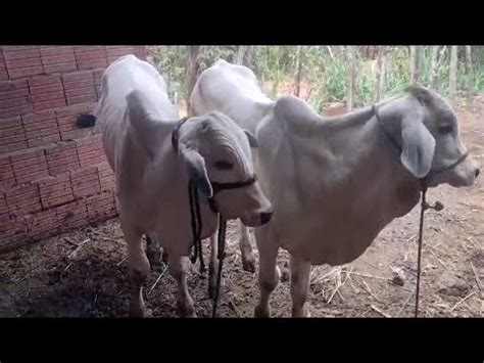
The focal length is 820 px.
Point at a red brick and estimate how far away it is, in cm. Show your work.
Position in the image: (26, 72)
Opposite edges: (8, 74), (43, 69)
Size in the image = √((43 − 8)² + (74 − 69)²) = 35 px
Real size ≈ 17.0 cm
Depth = focal length × real size ÷ size in the image = 820 × 17.0 ÷ 35 = 398.3 cm
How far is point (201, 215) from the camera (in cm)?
334.7
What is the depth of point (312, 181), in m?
3.367
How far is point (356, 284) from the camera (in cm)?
383.8
